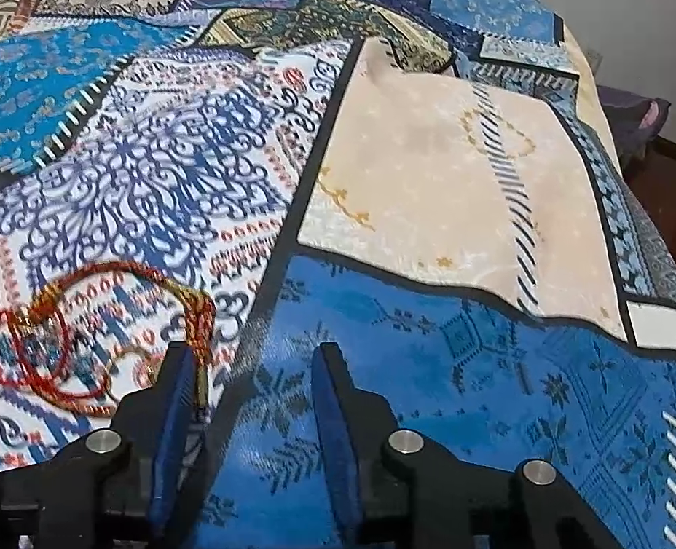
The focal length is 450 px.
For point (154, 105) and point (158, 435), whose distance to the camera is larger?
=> point (154, 105)
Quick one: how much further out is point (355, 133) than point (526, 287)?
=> 42 mm
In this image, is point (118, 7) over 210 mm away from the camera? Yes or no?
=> yes
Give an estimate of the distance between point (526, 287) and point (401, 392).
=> 82 mm
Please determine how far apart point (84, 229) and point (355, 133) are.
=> 139 mm
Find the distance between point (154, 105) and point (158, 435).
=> 235 mm
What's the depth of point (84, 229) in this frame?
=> 147 mm
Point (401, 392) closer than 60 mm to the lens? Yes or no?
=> no
